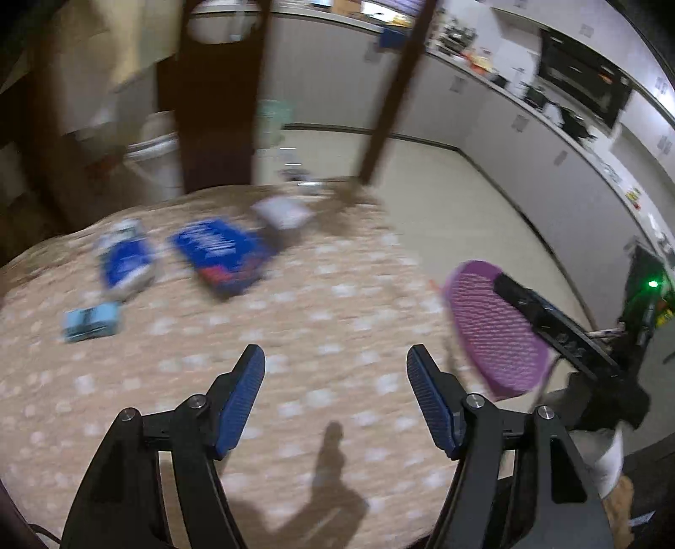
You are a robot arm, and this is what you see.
Which has more distance from the camera: the spot at (148, 183) or the spot at (403, 374)? Answer: the spot at (148, 183)
In three-dimensional space, how far apart are the spot at (134, 258) and the spot at (403, 374)? Answer: about 0.269 metres
What's the camera's distance to the spot at (475, 106)? Answer: about 1.552 metres
depth from camera for the spot at (505, 87) Answer: about 1.510 metres
Range to the spot at (233, 425)? Answer: about 0.072 metres
